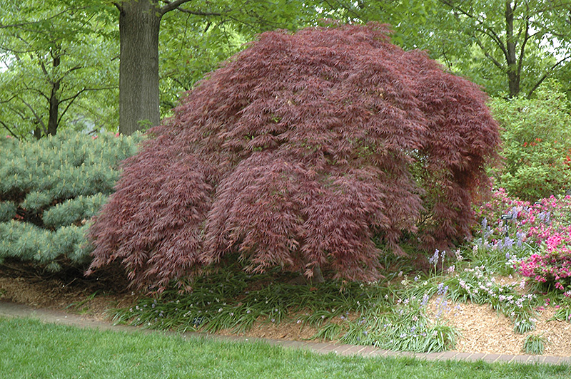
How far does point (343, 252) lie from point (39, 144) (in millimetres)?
4806

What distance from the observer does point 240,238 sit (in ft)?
16.4

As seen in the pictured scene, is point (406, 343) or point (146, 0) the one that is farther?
point (146, 0)

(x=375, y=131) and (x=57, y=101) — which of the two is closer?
(x=375, y=131)

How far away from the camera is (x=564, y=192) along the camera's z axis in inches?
332

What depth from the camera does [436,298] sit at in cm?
553

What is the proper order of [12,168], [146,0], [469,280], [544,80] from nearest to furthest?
[469,280] < [12,168] < [146,0] < [544,80]

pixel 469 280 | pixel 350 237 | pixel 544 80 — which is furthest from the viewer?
pixel 544 80

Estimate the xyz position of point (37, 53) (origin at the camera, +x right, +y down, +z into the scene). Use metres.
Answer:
(-7.28, -3.99, 16.22)

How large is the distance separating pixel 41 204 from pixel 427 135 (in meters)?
4.57

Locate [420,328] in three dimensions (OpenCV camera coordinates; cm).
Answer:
(120, 124, 492)

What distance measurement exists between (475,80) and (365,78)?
920 cm

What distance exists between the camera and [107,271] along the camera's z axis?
23.1ft

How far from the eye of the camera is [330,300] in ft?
18.9

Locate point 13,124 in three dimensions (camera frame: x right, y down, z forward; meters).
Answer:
(-10.50, -2.52, 21.34)

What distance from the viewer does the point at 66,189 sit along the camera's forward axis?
6.68 metres

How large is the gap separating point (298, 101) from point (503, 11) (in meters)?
11.8

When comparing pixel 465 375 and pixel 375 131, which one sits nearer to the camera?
pixel 465 375

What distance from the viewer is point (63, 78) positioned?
55.0 feet

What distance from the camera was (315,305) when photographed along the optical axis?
568 cm

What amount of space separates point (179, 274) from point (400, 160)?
2.36 metres

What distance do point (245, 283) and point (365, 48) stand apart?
2940mm

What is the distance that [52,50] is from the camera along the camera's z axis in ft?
53.3
